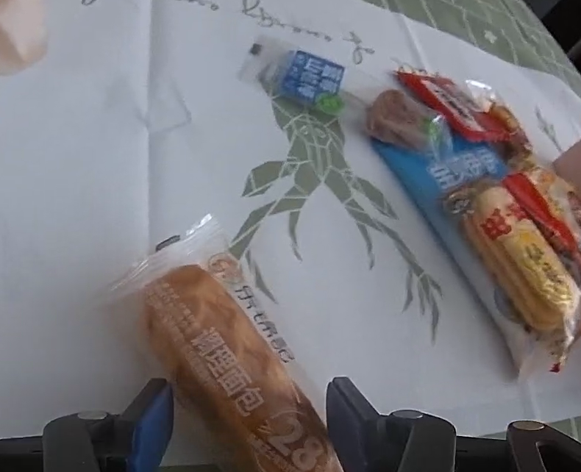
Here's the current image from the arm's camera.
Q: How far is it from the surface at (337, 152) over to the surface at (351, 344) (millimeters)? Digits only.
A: 98
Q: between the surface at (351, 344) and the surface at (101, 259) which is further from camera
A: surface at (351, 344)
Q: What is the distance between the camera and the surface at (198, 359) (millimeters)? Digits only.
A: 140
